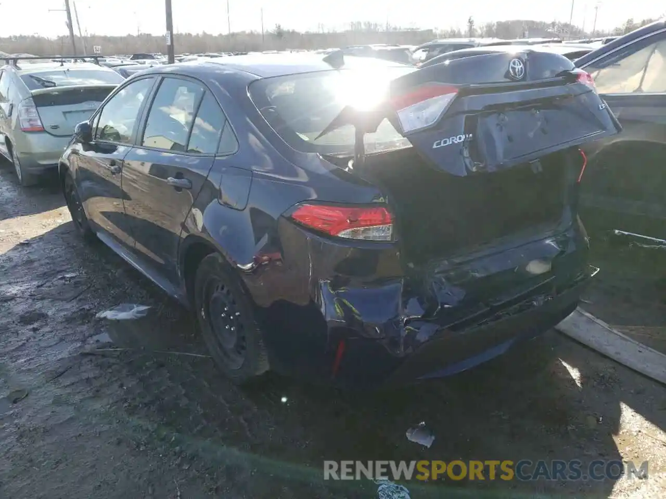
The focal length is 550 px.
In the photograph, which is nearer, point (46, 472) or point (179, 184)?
point (46, 472)

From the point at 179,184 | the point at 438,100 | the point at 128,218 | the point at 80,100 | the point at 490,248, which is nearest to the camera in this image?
the point at 438,100

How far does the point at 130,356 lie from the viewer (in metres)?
3.52

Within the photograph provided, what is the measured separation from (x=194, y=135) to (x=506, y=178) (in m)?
1.73

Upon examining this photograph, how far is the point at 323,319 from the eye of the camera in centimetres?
230

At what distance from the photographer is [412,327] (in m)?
2.26

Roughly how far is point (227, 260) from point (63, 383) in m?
1.41

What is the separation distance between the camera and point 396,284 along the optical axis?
2270 mm

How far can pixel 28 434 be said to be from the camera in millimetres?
2826

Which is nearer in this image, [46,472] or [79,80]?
[46,472]

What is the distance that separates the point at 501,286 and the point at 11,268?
14.7ft

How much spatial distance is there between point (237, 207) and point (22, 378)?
1854 millimetres

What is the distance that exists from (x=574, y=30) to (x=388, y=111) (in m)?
70.6

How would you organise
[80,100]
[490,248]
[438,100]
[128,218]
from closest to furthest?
[438,100]
[490,248]
[128,218]
[80,100]

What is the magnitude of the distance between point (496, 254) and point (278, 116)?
1260 mm

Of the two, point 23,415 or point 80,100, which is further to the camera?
point 80,100

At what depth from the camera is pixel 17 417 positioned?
296cm

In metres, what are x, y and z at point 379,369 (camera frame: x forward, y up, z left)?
(2.33, -0.51, -0.20)

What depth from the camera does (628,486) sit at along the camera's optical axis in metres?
2.37

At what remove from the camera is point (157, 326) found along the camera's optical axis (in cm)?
388

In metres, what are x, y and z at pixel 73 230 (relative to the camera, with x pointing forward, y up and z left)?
(6.07, 0.21, 2.87)

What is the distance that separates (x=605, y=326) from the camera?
11.8 ft

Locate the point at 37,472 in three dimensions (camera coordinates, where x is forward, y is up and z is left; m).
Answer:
(2.57, -1.04, 1.38)
